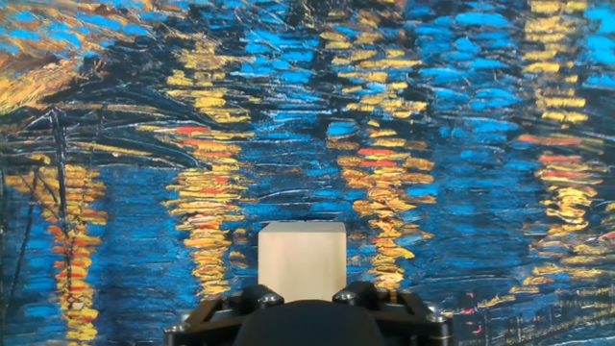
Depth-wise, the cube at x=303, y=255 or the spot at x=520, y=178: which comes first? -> cube at x=303, y=255
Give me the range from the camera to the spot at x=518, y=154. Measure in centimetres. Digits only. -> 33.6
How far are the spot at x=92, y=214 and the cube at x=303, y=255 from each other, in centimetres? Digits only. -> 18.4
